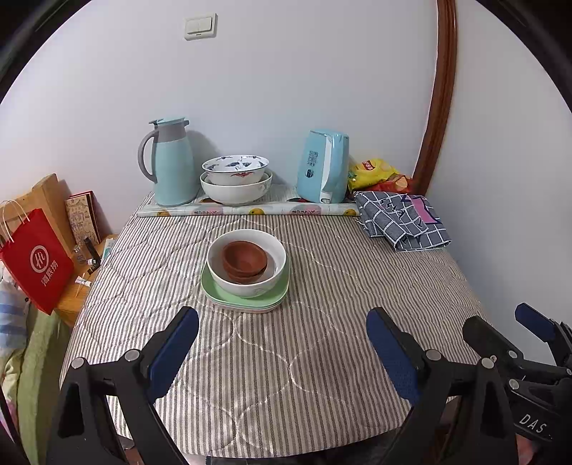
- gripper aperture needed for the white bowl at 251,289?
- 0.119 metres
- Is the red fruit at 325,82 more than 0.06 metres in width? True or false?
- no red fruit visible
